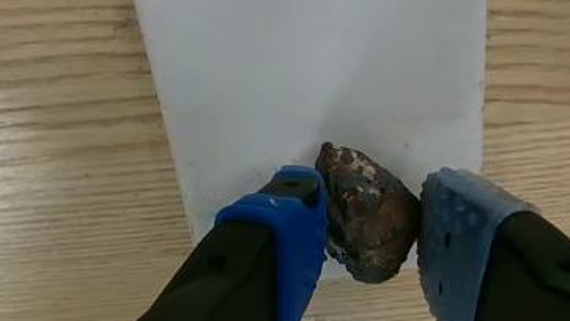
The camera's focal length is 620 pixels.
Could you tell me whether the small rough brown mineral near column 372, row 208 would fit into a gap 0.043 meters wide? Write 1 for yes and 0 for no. 1
